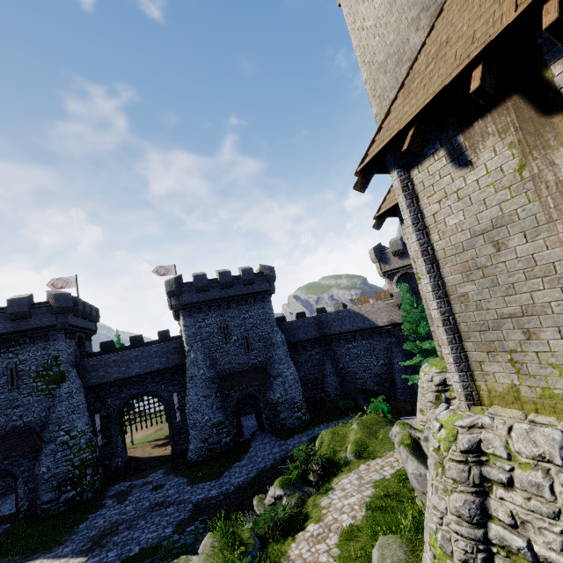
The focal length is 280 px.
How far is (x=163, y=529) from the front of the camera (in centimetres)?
1602

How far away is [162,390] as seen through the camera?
29328 millimetres

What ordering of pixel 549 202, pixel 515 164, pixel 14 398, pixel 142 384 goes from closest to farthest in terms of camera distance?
pixel 549 202 < pixel 515 164 < pixel 14 398 < pixel 142 384

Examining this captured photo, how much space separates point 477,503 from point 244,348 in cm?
2626

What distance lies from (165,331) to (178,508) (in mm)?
19600

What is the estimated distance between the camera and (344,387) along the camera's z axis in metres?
32.9

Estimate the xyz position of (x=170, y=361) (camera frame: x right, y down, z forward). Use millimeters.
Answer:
(-11748, 8498, 29719)

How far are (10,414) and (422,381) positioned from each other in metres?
30.3

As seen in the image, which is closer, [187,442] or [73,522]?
[73,522]

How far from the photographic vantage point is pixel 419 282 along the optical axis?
10078 mm

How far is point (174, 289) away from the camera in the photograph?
27938 mm

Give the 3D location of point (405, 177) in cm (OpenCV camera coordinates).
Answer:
(275, -232, 626)

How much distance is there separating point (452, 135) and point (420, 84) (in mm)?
1462

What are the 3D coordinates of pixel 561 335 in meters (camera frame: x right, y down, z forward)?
(4.18, 0.81, 4.20)

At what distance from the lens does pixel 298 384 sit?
30438 mm

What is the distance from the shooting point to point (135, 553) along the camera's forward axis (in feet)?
47.2

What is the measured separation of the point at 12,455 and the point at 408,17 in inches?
1409

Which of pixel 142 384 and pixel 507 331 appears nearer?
pixel 507 331

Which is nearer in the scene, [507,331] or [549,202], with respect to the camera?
[549,202]

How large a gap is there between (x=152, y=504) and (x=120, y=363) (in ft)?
43.9

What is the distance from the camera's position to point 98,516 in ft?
63.8

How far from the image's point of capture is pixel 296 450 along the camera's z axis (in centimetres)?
1583

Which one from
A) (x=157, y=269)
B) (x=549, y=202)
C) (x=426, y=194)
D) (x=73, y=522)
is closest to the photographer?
(x=549, y=202)
